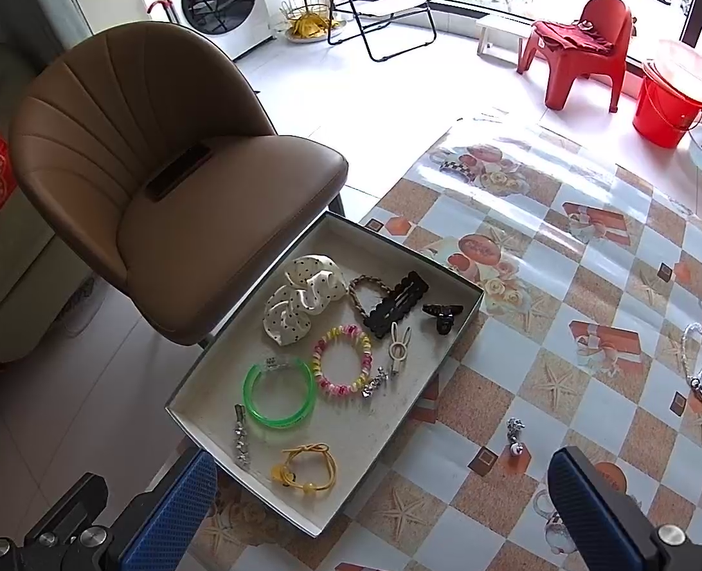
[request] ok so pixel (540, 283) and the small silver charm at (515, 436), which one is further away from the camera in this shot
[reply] pixel (540, 283)
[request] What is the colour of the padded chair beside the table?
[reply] The padded chair is brown.
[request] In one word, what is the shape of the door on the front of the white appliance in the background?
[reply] Round
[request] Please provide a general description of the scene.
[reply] A shallow tray holding hair accessories and bracelets rests on a table with a patterned, checked covering. A padded chair stands beside the table, and household items, including a plastic chair and a bucket, are visible in the background. The two jaws of a gripper appear at the lower edge of the view.
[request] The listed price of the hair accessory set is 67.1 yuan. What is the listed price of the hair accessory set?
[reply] 67.1 yuan
